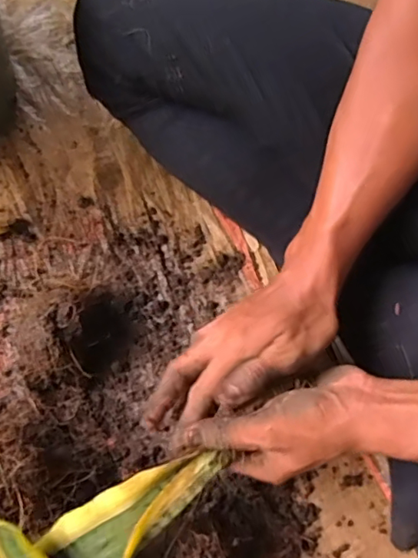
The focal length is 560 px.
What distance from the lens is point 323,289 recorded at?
0.387 m

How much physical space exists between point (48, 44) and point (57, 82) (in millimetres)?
52

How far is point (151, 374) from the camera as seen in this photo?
1.634 feet

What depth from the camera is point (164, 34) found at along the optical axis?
41.3 cm

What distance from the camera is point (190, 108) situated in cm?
43.0

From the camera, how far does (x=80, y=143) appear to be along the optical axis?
0.555m

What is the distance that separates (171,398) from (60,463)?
109mm

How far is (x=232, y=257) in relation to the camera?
0.524m

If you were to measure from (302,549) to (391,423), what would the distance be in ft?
0.582

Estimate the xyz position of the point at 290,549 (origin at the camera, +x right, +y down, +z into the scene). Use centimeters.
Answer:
(6.9, 22.2, 45.2)

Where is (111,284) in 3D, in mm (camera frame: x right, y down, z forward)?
(-87, 6, 520)

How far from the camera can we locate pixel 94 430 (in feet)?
1.567

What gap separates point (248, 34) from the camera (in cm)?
41.2

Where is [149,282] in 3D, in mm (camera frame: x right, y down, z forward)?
(-53, 4, 521)

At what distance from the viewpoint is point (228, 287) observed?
1.693 feet
